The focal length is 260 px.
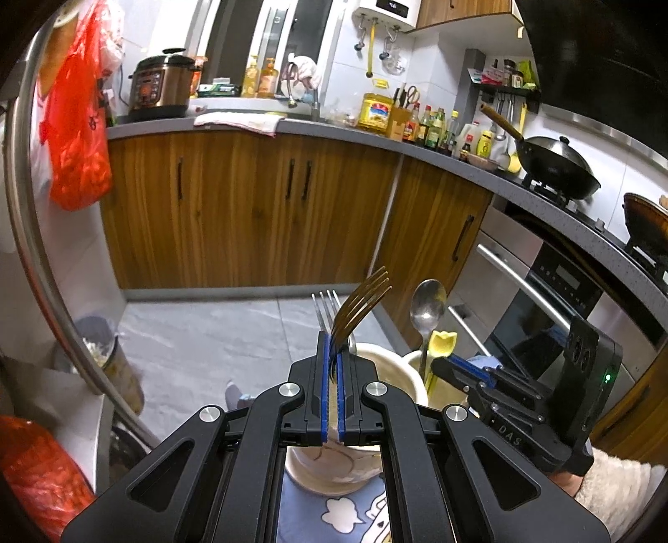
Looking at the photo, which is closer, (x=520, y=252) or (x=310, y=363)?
(x=310, y=363)

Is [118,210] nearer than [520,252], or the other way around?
[520,252]

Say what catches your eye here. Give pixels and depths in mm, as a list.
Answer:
- gold fork (355,318): 116 mm

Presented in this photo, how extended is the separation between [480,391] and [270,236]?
93.3 centimetres

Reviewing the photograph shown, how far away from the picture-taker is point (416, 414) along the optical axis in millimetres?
66

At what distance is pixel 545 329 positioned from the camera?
0.434 metres

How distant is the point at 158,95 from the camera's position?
1.879 feet

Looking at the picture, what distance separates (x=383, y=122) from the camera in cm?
116.7

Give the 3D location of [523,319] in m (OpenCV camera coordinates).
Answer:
(0.461, 0.106, 0.498)

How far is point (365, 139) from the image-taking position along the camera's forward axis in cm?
84.3

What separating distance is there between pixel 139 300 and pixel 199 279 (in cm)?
35.2

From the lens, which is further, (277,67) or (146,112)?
(277,67)

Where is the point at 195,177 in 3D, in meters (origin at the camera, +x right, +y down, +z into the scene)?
(-0.482, -0.340, 0.749)

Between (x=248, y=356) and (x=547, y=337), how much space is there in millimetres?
959

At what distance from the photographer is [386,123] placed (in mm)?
1177

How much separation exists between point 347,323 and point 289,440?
60mm

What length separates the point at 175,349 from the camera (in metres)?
0.827

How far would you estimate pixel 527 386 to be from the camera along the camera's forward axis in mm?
171
